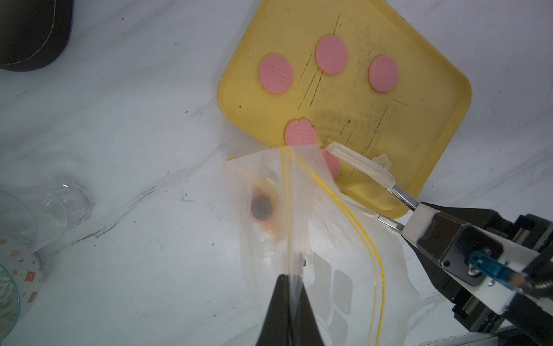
Prompt: What distance is the surface at [483, 270] from the camera at?
Response: Approximately 12.7 cm.

Prompt: distance from camera to the surface at [298, 248]?
Response: Approximately 9.3 cm.

Prompt: Tell me how far into the scene the surface at [306, 37] sits, measured from the camera.
Response: Approximately 23.7 cm.

Prompt: Quick one: depth of the surface at [327, 88]?
Response: Approximately 25.1 cm.

Prompt: Looking at this photo, what's the depth of the surface at [223, 58]?
Response: Approximately 22.8 cm.

